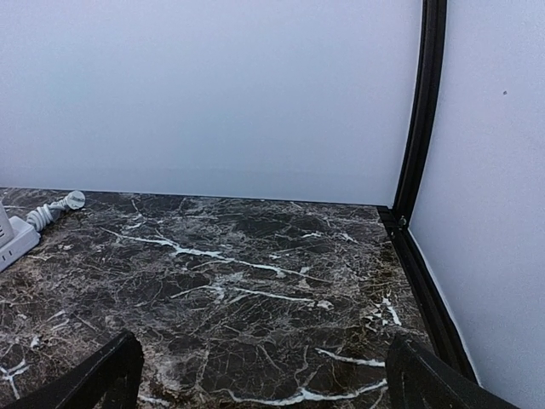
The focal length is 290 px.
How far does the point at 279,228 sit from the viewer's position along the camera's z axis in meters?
0.405

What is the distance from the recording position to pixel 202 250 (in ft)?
1.170

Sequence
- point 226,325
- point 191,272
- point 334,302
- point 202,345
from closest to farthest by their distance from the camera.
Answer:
point 202,345 → point 226,325 → point 334,302 → point 191,272

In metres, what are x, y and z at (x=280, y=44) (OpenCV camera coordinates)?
(0.023, -0.238, 0.389)

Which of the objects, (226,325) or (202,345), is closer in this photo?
(202,345)

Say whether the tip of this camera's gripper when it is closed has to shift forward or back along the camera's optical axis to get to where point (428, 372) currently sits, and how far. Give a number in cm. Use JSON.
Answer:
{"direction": "back", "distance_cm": 2.9}

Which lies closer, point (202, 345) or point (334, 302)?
point (202, 345)

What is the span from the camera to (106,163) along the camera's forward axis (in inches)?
19.84

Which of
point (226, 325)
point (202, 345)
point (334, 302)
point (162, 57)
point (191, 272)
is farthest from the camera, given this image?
point (162, 57)

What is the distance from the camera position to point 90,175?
20.50 inches

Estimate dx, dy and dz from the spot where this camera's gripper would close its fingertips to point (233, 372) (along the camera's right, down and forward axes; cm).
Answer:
(-2.6, 8.6, 12.0)

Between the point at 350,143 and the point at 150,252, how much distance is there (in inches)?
13.52

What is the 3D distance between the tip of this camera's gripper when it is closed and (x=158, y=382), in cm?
16.5

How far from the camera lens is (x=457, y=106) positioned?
0.320 meters

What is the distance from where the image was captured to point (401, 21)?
1.151 feet

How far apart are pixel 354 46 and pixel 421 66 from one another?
110mm

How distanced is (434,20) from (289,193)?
1.233 ft

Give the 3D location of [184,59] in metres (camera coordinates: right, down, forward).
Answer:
(-0.126, -0.229, 0.407)

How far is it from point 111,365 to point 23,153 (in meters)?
0.691

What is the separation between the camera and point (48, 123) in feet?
1.541

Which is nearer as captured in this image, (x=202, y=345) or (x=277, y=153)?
(x=202, y=345)

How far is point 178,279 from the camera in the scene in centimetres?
31.0

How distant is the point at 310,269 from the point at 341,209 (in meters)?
0.156

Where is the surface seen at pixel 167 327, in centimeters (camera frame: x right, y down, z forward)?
(-9.3, 11.6, 25.1)

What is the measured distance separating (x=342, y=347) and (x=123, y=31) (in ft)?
1.753

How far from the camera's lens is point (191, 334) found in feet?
0.808

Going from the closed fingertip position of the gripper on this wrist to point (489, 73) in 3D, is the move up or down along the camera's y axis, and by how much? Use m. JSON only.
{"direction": "up", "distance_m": 0.203}
